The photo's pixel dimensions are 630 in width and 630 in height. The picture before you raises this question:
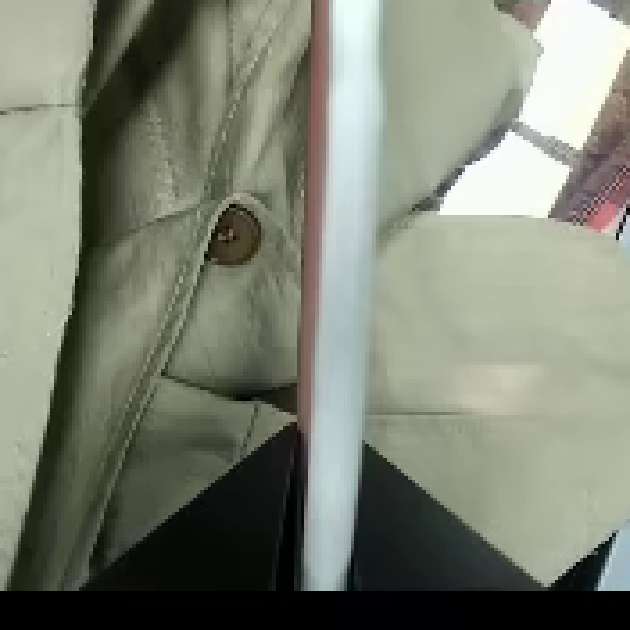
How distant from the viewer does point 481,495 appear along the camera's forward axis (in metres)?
0.318

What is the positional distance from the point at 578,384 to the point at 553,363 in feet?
0.041

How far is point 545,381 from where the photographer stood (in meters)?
0.336

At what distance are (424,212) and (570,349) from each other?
0.079 meters

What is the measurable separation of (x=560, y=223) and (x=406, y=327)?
8.1cm

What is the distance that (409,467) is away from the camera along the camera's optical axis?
1.032 ft

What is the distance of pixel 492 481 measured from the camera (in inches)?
12.61

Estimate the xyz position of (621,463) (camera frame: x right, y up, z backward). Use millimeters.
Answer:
(118, -57, -333)

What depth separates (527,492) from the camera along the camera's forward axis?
32.2cm

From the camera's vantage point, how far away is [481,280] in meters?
0.344

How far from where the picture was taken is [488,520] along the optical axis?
316mm

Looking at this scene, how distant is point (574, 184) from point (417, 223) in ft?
0.233

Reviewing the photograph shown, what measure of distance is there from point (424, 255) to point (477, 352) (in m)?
0.043

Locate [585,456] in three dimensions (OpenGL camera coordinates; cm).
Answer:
(10.3, -5.4, -33.1)

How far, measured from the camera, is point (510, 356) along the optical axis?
1.106 feet

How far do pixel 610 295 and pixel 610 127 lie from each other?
0.241 feet

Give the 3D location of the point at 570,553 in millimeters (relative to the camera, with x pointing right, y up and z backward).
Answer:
(95, -88, -321)

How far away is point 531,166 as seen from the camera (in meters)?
0.355
